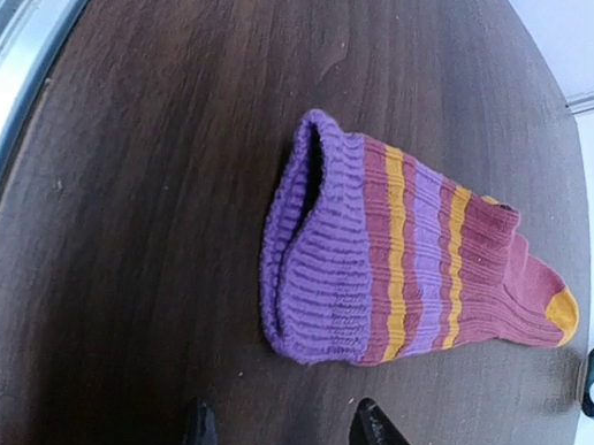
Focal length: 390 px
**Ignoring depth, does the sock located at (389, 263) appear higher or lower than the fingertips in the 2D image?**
In the 2D image, the sock located at (389, 263) appears higher than the fingertips.

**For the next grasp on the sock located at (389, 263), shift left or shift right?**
My answer: right.

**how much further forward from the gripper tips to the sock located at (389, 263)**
I'd say 0.062 metres.

